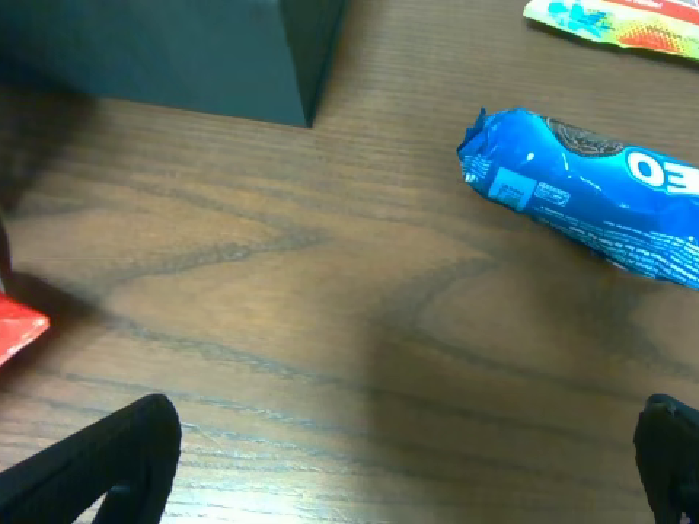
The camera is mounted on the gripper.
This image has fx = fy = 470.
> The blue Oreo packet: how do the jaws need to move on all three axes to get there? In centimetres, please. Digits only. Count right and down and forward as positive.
(10.6, -0.7, 11.0)
